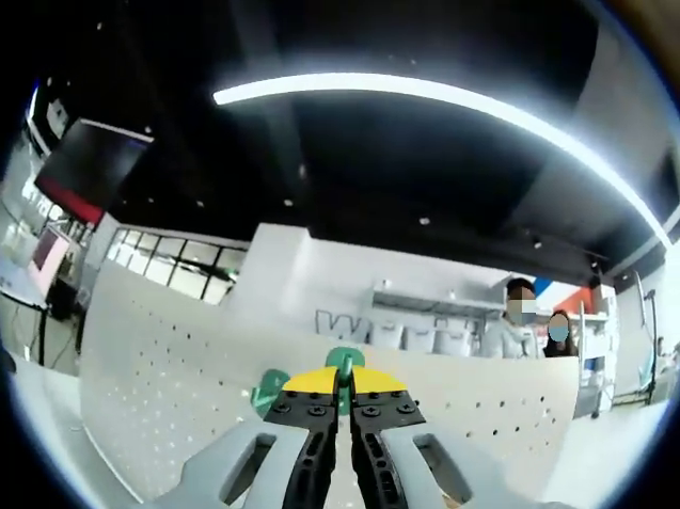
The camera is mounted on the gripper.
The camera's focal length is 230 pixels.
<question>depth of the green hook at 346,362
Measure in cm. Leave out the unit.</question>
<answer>11.9</answer>
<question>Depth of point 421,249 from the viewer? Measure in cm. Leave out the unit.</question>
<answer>274.2</answer>
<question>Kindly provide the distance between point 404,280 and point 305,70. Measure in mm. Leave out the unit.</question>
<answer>2436</answer>
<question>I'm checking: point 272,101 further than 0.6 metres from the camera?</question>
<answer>Yes</answer>
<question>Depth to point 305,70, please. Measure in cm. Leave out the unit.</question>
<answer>109.9</answer>
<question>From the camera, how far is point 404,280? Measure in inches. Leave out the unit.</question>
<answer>106.8</answer>
